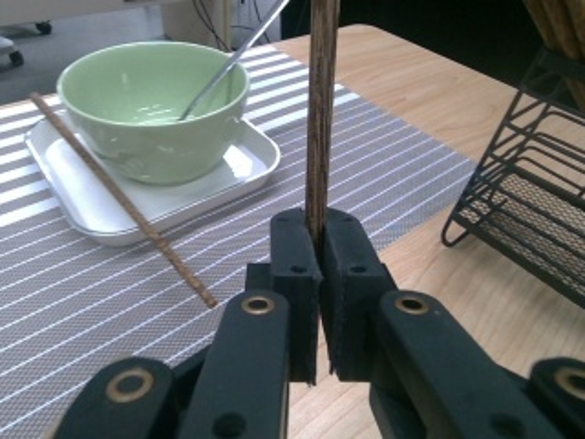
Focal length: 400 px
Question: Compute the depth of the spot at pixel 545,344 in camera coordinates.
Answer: Roughly 0.224 m.

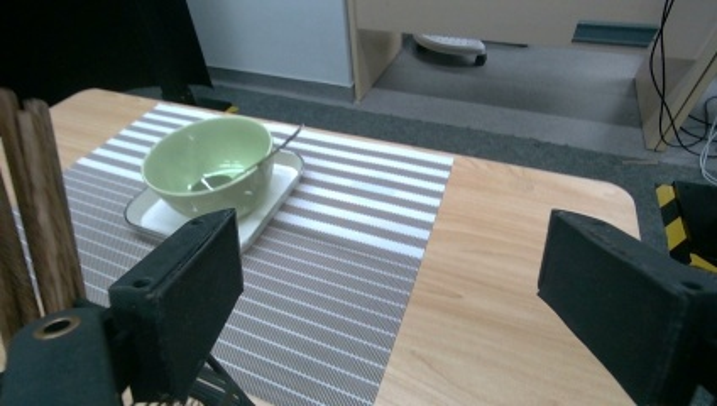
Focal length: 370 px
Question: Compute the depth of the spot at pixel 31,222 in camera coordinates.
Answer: Roughly 0.142 m.

